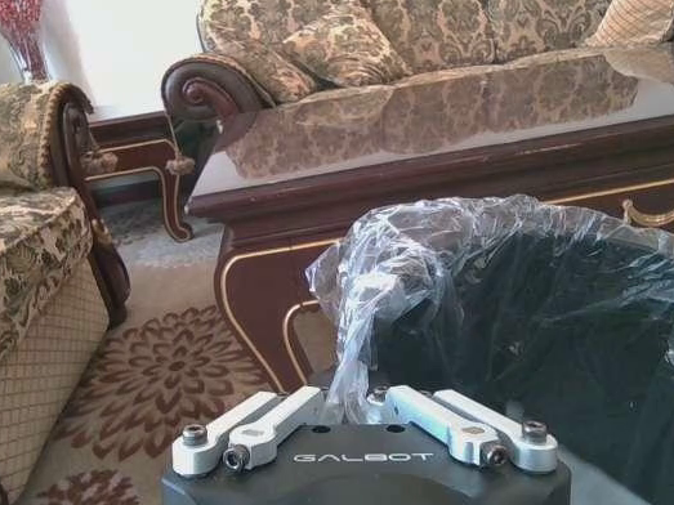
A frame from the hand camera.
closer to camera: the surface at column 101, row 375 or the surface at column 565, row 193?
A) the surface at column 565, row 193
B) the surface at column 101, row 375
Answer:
A
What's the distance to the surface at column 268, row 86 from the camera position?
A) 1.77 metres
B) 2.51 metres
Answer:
A
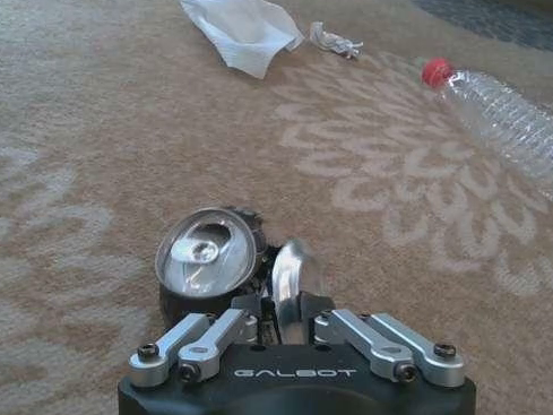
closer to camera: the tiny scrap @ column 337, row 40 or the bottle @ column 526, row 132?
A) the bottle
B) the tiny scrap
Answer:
A
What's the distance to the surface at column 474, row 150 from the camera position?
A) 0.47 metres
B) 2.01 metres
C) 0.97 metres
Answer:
A
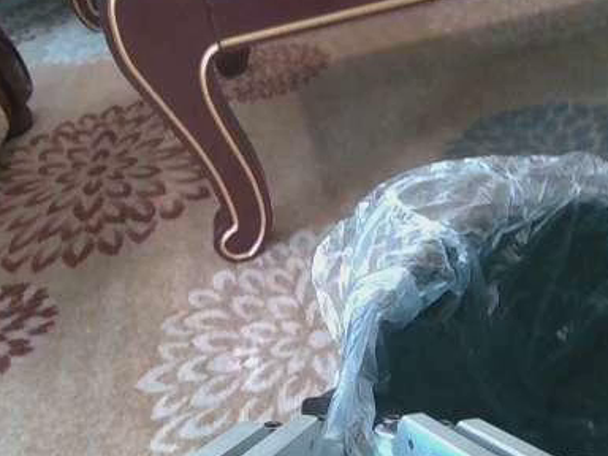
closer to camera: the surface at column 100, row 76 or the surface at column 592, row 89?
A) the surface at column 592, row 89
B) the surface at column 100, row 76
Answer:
A
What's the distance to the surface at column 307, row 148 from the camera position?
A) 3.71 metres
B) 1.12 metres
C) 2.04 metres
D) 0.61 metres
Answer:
B
